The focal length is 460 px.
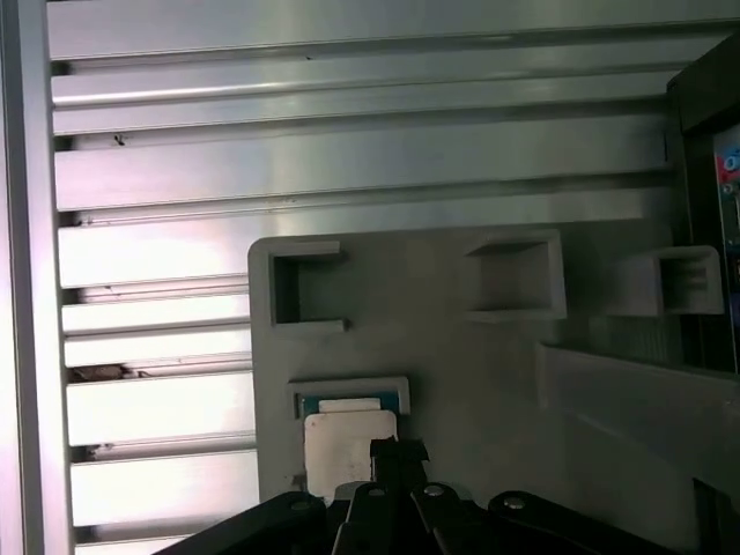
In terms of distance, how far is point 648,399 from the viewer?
14.3 cm

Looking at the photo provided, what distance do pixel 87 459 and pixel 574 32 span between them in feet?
1.111

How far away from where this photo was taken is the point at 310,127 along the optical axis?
0.782 ft

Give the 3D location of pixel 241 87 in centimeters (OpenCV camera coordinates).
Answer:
(-6.7, -10.3, 23.8)

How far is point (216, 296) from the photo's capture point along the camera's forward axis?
0.763 ft

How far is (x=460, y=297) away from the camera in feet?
0.750

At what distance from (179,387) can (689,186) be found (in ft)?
0.897

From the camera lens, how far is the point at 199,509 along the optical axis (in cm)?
22.8

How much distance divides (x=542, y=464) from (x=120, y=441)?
21.3 centimetres

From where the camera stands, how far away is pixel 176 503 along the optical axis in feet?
0.749

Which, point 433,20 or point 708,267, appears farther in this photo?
point 433,20

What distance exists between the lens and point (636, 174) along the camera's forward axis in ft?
0.791

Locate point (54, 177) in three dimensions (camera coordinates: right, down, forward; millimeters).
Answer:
(-163, -55, 234)

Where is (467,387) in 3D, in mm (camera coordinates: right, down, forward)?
(49, 52, 227)

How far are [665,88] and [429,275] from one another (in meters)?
0.163

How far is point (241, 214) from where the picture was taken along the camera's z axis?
23.5 centimetres

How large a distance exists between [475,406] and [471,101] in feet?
0.518

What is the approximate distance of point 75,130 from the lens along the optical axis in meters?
0.235

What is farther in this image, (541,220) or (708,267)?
(541,220)

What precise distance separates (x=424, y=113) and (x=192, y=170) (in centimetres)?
12.5
